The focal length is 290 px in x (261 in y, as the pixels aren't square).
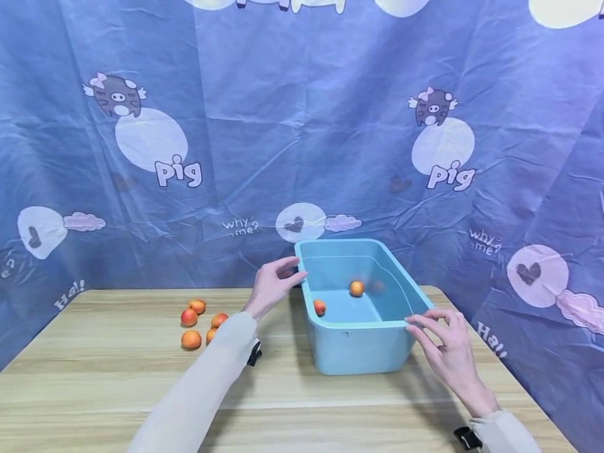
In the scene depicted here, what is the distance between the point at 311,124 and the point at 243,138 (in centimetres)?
14.0

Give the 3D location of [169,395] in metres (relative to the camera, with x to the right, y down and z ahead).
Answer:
(-0.173, 0.245, 0.372)

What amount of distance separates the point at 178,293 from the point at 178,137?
1.481ft

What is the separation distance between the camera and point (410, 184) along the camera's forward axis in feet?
2.264

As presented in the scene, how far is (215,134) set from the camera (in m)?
0.576

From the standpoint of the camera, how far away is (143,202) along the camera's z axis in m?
0.644

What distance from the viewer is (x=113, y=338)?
0.604 m

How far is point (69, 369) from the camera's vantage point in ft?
1.808

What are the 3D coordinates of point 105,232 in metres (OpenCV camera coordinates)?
(-0.465, 0.016, 0.669)

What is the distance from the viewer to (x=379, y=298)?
81.7 cm

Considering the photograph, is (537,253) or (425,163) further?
(425,163)

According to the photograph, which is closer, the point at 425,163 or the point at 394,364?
the point at 394,364

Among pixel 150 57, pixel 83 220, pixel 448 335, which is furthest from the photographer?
pixel 83 220

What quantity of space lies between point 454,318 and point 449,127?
43.0 cm

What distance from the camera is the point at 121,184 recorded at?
0.611 metres

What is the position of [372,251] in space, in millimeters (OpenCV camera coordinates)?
(178, 70, 747)

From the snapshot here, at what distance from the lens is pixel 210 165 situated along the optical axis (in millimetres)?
610

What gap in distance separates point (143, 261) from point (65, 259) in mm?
177

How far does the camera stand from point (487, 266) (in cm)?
69.4

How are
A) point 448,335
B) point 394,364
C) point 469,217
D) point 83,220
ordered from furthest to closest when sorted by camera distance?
1. point 469,217
2. point 83,220
3. point 394,364
4. point 448,335

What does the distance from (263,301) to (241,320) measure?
0.176ft

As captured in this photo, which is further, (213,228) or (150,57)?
(213,228)

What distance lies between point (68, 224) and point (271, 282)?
515 millimetres
